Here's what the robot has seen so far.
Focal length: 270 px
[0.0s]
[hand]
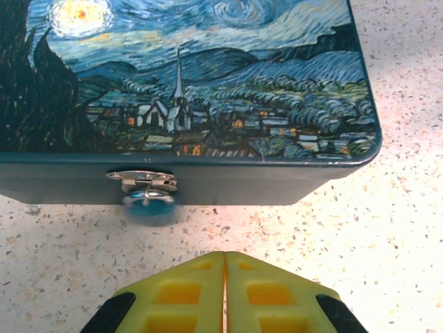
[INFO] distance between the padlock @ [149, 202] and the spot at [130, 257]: 5.0 cm
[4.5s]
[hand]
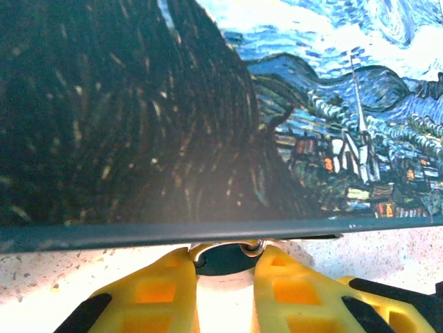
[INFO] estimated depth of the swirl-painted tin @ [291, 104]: 6.7 cm
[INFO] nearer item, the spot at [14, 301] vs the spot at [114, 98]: the spot at [114, 98]
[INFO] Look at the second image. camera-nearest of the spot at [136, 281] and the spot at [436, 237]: the spot at [136, 281]
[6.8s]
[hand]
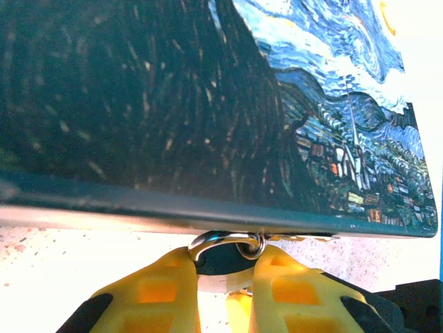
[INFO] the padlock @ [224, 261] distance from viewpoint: 9.0 cm
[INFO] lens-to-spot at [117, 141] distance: 4.4 cm
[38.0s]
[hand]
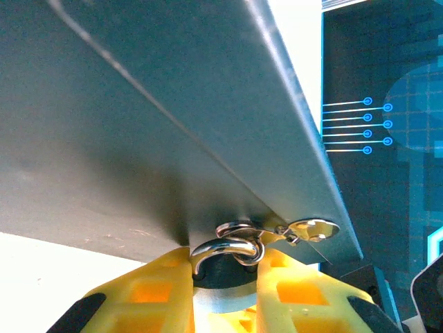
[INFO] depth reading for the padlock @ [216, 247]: 7.6 cm
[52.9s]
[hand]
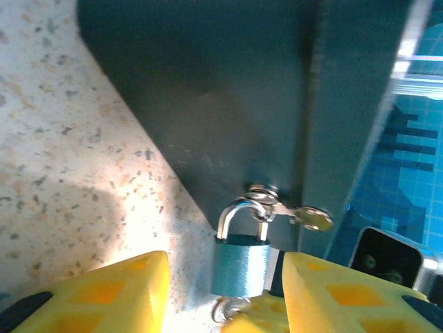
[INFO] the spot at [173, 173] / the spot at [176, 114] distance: 4.6 cm
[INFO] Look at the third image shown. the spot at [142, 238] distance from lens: 14.0 cm
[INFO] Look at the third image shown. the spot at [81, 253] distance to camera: 12.3 cm
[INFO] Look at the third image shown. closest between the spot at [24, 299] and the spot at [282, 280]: the spot at [282, 280]
